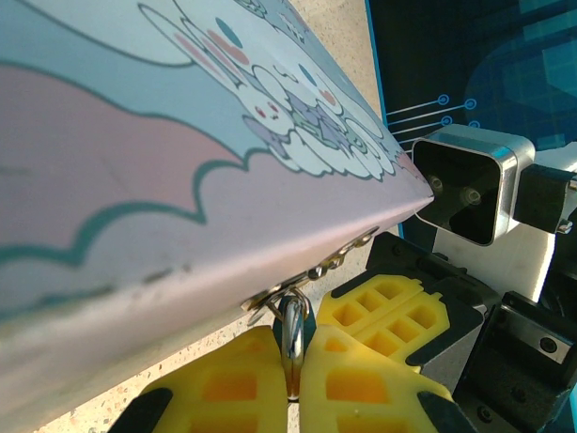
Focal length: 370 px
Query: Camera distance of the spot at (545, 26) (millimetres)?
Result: 536mm
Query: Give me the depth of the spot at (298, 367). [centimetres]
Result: 7.2cm
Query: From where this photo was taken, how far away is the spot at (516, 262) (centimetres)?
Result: 16.1cm
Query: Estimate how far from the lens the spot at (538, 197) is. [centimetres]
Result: 13.6cm
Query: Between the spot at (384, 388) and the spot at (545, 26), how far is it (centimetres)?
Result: 67.2cm
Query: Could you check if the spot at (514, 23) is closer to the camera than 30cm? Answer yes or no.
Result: No
